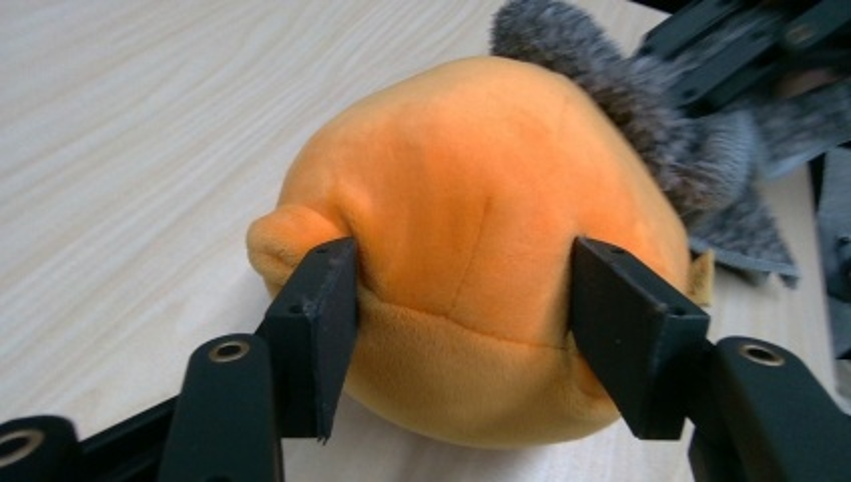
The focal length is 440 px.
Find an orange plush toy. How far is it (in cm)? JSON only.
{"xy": [472, 231], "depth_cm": 9.1}
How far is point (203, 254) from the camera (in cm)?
18.8
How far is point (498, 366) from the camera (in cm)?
9.5
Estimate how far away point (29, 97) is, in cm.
23.2
